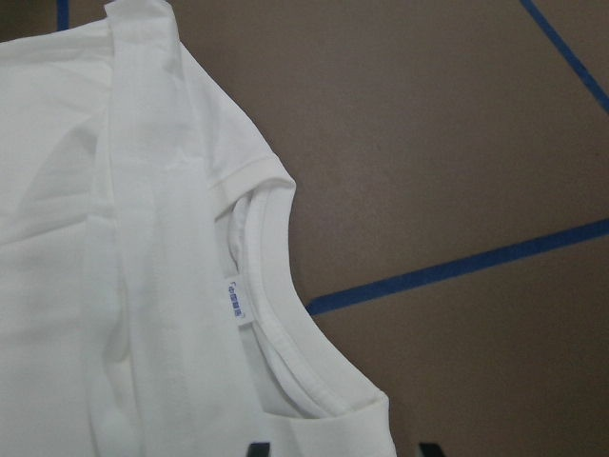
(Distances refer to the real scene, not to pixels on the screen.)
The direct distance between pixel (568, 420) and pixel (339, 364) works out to 4.8 inches.
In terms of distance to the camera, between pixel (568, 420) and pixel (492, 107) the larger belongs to pixel (492, 107).
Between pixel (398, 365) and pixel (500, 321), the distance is 2.6 inches.
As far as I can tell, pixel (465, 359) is 9.5 inches from the camera.
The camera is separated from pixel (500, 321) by 9.9 inches.
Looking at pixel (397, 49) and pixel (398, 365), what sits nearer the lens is pixel (398, 365).
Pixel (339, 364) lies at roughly 9.2 inches from the camera.
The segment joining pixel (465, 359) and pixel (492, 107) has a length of 7.6 inches.
